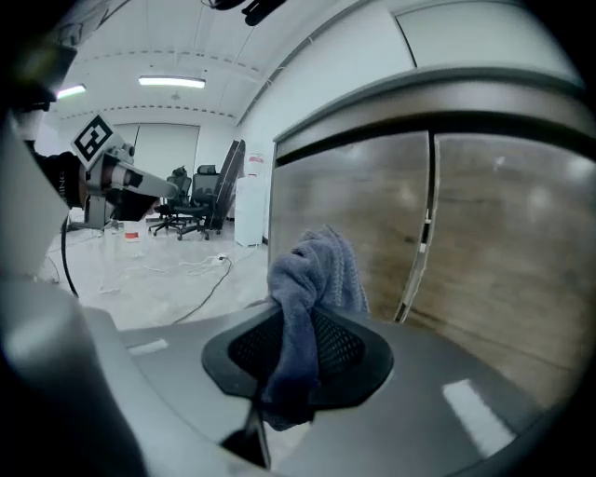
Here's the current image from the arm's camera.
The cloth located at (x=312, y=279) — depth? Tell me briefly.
The camera is 10.1 centimetres from the cloth located at (x=312, y=279).

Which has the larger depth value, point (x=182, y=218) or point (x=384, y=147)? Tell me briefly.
Point (x=182, y=218), it's more distant.

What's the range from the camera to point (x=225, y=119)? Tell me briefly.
258.1 centimetres, roughly.

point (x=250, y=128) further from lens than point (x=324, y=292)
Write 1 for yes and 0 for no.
1

